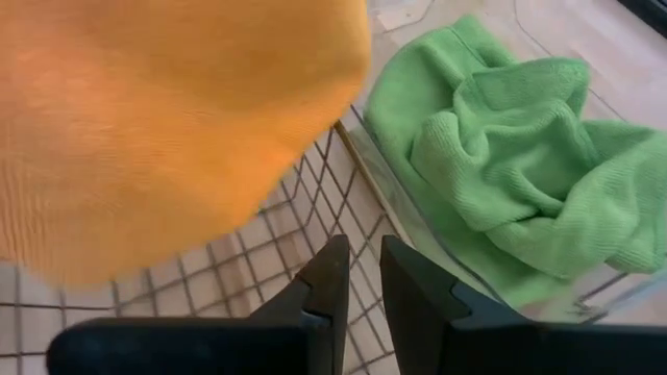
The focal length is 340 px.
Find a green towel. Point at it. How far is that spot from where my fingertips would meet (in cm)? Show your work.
Where the fingertips would meet: pixel (366, 247), depth ≈ 10.9 cm
Green towel: pixel (536, 183), depth ≈ 21.4 cm
Forward = object depth − fingertip depth = 21.4 − 10.9 = 10.5 cm
Right of the fingertips ≈ 11.9 cm
Down from the fingertips ≈ -2.2 cm
Straight-line distance = √(forward² + right² + down²) = √(10.5² + 11.9² + (-2.2)²) = 16.0 cm
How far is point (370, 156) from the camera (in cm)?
31.5
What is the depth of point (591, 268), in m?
0.19
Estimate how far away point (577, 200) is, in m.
0.19
